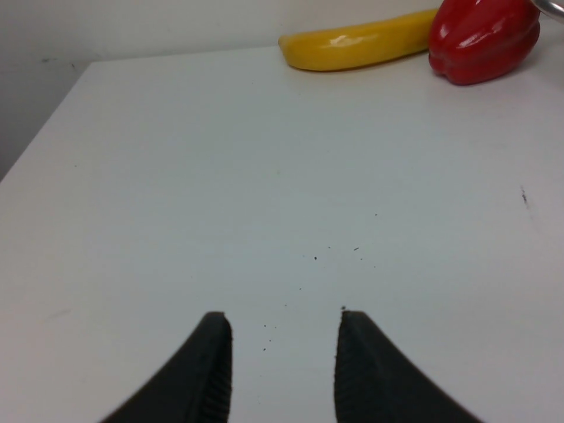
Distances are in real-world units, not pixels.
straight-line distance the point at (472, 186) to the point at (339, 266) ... 11.5 centimetres
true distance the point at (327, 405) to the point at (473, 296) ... 10.2 centimetres
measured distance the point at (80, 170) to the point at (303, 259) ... 21.5 centimetres
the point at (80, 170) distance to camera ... 43.1 centimetres
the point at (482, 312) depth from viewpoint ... 28.5 centimetres
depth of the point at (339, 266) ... 32.1 centimetres
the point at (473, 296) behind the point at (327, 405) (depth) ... 3.9 centimetres
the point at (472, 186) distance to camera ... 36.3 centimetres
